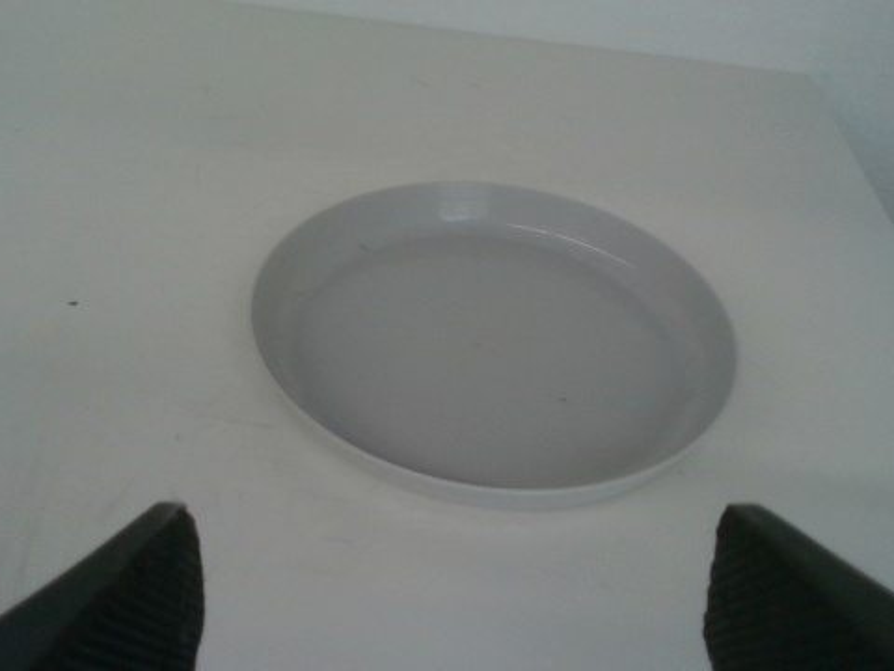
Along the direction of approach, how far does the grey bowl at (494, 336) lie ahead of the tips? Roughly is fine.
About 0.21 m.

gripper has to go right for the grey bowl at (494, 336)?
Yep.

